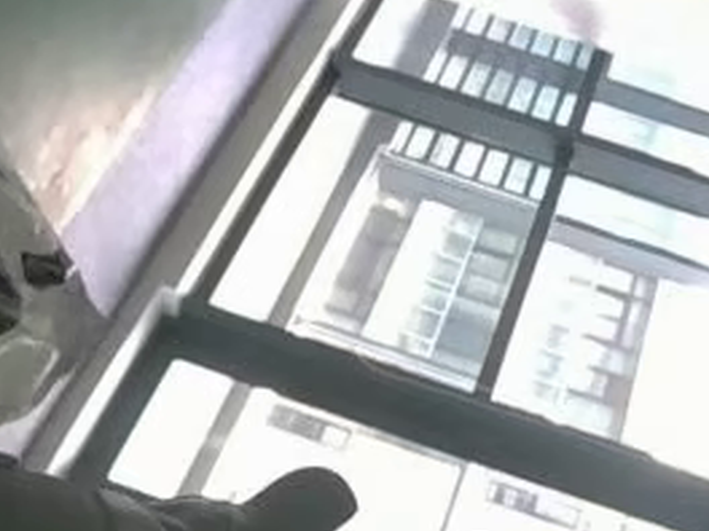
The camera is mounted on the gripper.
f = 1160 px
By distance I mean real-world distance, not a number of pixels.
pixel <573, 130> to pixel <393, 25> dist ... 0.73 meters
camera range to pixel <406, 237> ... 3.38 meters
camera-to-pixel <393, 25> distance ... 3.87 meters
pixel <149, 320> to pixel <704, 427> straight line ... 1.46 meters
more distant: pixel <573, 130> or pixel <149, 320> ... pixel <573, 130>
